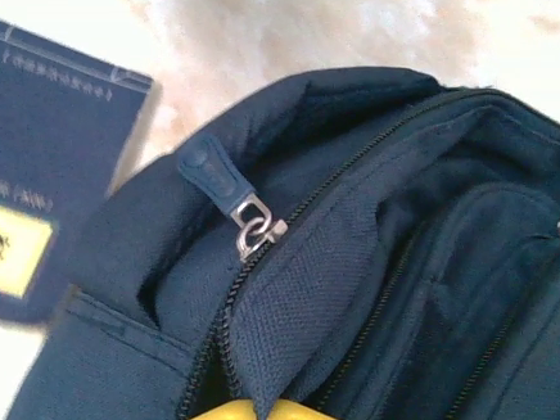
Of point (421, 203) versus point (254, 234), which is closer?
point (254, 234)

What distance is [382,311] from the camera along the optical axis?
0.17 metres

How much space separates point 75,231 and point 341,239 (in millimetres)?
124

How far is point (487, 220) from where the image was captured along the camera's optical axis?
0.20 m

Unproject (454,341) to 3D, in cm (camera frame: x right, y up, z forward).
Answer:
(6.1, -4.6, 17.8)

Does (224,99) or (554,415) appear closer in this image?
(554,415)

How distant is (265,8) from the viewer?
0.29 metres

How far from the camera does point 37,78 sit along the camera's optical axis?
0.22m

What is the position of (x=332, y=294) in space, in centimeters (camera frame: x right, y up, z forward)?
(1.2, -2.0, 11.6)

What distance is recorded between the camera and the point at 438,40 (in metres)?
0.33

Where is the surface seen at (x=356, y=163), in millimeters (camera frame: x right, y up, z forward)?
(20, 12, 137)

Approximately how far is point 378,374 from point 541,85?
0.27 meters

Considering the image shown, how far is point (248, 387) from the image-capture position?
0.09 meters

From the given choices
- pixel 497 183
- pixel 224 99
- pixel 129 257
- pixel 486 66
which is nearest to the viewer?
pixel 129 257

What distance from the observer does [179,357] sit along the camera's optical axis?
0.393ft

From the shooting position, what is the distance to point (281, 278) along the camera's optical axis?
10.7 cm

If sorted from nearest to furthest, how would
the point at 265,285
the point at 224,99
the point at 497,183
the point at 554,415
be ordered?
1. the point at 265,285
2. the point at 554,415
3. the point at 497,183
4. the point at 224,99

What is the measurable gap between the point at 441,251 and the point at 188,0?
0.19m

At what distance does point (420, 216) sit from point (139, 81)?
143 millimetres

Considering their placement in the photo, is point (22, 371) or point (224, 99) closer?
point (22, 371)

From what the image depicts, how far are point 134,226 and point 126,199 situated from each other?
11 mm

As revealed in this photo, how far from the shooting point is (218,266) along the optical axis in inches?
4.85

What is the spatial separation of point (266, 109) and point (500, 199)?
0.348ft
